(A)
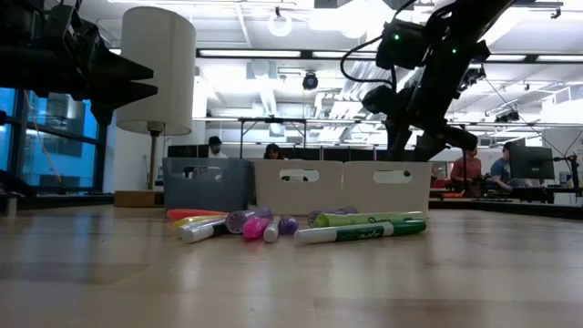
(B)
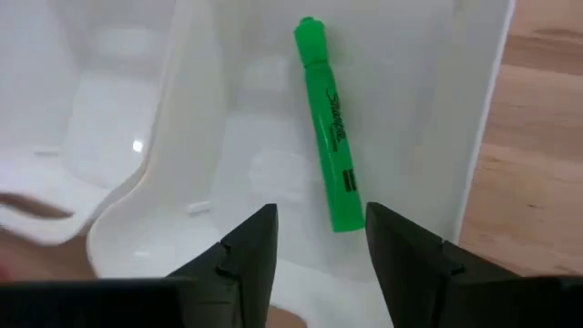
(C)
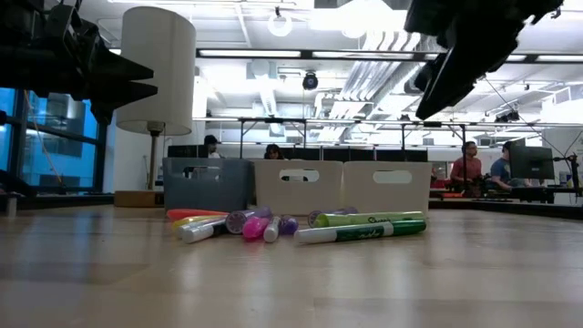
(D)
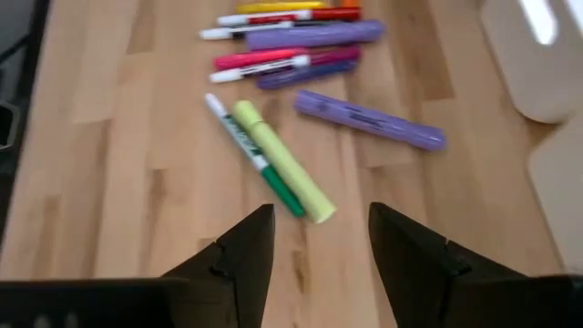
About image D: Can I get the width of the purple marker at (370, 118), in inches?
0.7

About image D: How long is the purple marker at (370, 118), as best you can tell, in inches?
4.7

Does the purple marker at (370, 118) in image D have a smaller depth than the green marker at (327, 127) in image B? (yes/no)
No

